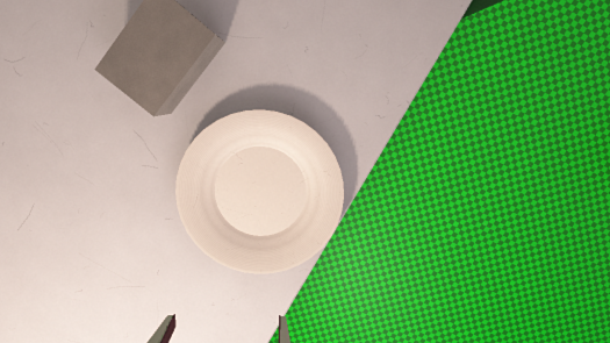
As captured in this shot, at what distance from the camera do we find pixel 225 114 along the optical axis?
402 millimetres

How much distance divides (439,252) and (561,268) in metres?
0.325

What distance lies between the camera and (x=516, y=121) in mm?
1091

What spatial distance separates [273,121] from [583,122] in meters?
1.005

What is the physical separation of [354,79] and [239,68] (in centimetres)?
10.6

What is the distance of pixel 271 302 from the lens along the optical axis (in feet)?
1.434

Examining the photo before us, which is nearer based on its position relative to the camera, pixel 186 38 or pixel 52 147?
pixel 186 38

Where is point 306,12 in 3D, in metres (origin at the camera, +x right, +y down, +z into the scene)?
(0.001, -0.141, 0.389)

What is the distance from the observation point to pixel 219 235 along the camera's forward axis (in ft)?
1.350

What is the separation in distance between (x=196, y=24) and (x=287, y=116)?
0.353 feet

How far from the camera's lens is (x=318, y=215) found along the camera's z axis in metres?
0.410

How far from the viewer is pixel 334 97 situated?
402 mm

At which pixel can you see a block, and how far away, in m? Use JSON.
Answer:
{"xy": [159, 54], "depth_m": 0.339}

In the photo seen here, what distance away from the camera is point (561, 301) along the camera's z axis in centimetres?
118.1

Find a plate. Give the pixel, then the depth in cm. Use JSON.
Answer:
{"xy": [259, 192], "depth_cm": 41.2}

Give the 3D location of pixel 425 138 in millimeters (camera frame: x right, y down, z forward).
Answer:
(299, -80, 1091)

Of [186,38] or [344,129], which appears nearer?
[186,38]

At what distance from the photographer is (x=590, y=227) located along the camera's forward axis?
114.6cm
